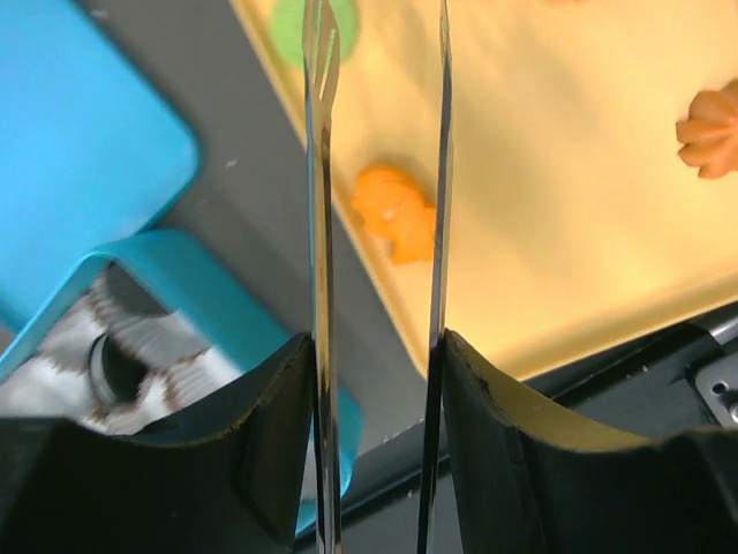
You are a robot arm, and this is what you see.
What depth does the camera see the spot at (688, 165) at?
(A) 23 cm
(B) 12 cm
Answer: A
Camera distance of the spot at (65, 188)?
(A) 6 cm
(B) 27 cm
(C) 12 cm
Answer: B
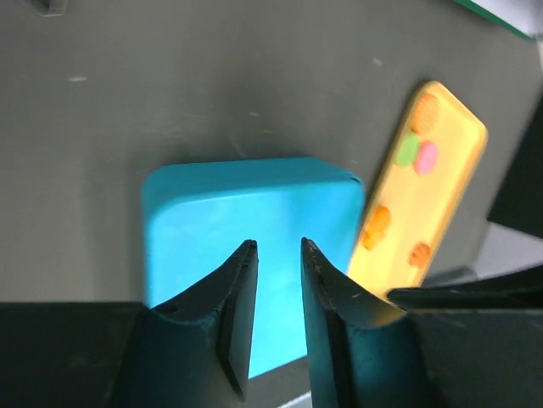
What depth does the camera see the spot at (320, 178) at?
(A) 27 cm
(B) 17 cm
Answer: A
Camera distance of the spot at (234, 174)?
(A) 38 cm
(B) 16 cm
(C) 58 cm
(D) 25 cm
Answer: D
